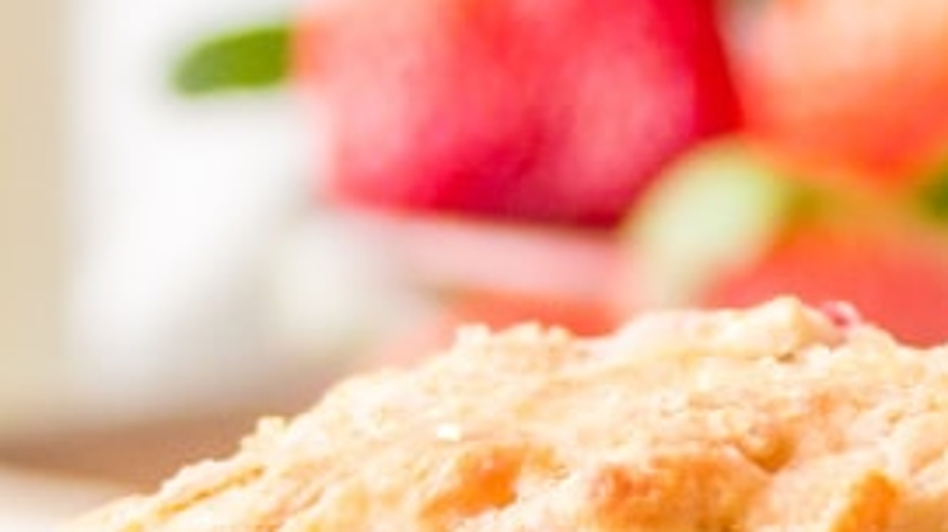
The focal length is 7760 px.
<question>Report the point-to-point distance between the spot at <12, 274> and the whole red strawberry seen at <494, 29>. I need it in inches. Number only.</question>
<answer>2.0</answer>
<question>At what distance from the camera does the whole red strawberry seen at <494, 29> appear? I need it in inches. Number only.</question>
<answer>24.1</answer>
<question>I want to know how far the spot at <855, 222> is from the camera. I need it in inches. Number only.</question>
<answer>23.2</answer>
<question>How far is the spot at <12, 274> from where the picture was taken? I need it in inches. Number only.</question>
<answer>25.1</answer>
